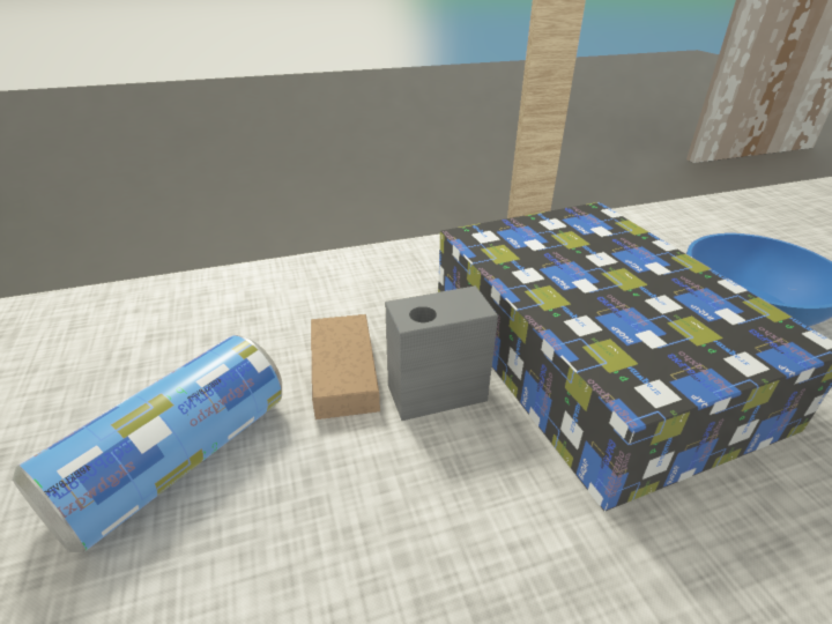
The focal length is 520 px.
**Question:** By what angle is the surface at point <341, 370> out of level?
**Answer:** 0°

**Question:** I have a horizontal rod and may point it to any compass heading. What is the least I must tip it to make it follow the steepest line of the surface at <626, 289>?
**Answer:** 0°

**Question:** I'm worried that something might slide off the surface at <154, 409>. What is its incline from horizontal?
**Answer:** 17°

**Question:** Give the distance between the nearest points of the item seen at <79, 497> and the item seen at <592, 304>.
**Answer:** 146 mm

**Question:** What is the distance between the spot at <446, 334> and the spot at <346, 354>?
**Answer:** 88 mm

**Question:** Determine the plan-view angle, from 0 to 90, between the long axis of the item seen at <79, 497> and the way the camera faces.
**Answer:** 36°

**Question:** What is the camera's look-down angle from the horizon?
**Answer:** 36°

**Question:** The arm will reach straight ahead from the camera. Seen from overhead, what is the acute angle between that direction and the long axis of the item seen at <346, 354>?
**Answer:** 10°

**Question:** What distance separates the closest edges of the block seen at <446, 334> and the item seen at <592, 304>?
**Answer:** 16 mm

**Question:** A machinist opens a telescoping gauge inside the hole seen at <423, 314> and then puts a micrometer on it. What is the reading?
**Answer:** 17 mm

